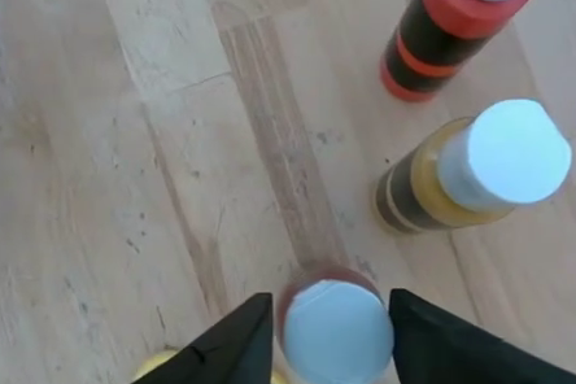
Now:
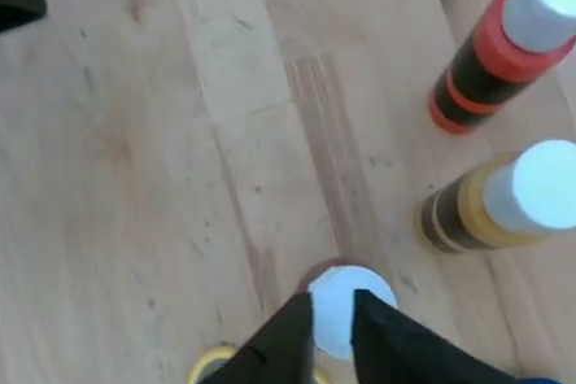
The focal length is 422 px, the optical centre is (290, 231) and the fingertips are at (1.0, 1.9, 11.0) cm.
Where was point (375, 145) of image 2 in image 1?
[324, 120]
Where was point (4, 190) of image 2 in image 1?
out of view
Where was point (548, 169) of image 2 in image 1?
[507, 131]
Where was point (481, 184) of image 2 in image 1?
[435, 156]
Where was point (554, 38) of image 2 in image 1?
out of view
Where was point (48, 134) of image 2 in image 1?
out of view
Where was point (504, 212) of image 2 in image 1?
[460, 186]
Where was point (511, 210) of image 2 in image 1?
[468, 184]
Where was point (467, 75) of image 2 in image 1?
[418, 34]
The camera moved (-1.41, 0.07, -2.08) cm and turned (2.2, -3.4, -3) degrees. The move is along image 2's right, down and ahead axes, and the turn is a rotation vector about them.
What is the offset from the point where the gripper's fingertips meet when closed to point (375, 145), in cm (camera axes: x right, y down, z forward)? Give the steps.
Same point in image 1: (324, 120)
Lens distortion: small
Corrected for the turn = (324, 120) rotated by (-2.2, 3.4, 3) degrees = (354, 139)
Parallax in x = 354 − 375 = -21 px
Pixels from centre = 354 − 290 = 64 px
Depth = (focal length × move right − pixels from centre × move ahead) / parallax = (422 × (-1.41) − 64 × (-2.08)) / (-21) = (-595.02 − (-133.12)) / (-21) = -461.9 / (-21) = 22.0 cm
Right of the camera = (x − centre x) × depth / focal length = (375 − 290) × 22.0 / 422 = 4.4 cm
Down from the camera = (y − centre y) × depth / focal length = (145 − 231) × 22.0 / 422 = -4.5 cm
From the fingertips = (right, down, depth) − fingertips = (4.4, -4.5, 22.0) − (1.0, 1.9, 11.0) = (3.4, -6.4, 11.0) cm
Would closing now pinch that exact spot? no
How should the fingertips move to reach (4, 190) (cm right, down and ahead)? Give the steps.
Same point in image 1: out of view, so can't triangulate
Estimated depth ≈ 23.1 cm
Right of the camera ≈ -15.9 cm
Down from the camera ≈ -2.3 cm
From the fingertips = (right, down, depth) − fingertips = (-15.9, -2.3, 23.1) − (1.0, 1.9, 11.0) = (-16.9, -4.2, 12.1) cm
Would closing now pinch that exact spot? no
